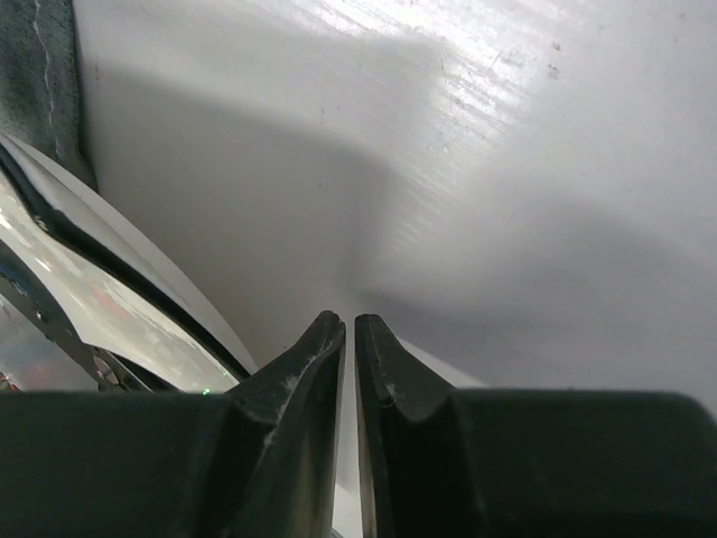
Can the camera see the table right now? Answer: Yes
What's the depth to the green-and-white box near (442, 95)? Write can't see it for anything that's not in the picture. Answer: can't see it
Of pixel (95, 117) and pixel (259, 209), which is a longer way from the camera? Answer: For pixel (95, 117) versus pixel (259, 209), the deeper object is pixel (95, 117).
